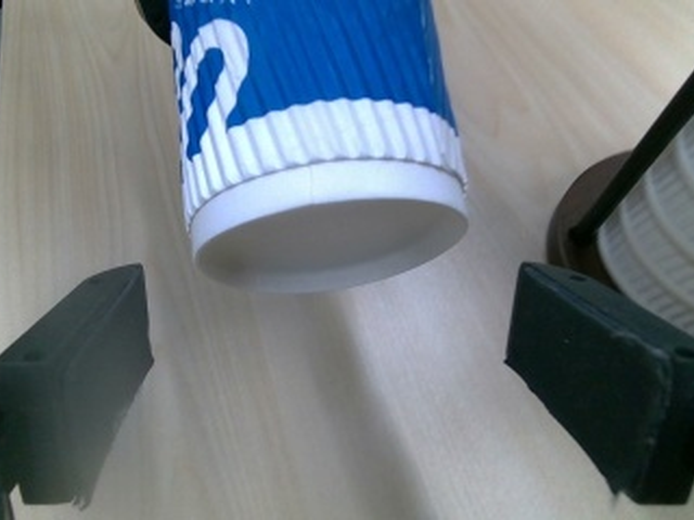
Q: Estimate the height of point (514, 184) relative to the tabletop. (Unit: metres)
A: 0.000
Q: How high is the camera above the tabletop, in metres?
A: 0.169
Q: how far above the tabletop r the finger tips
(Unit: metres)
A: 0.068
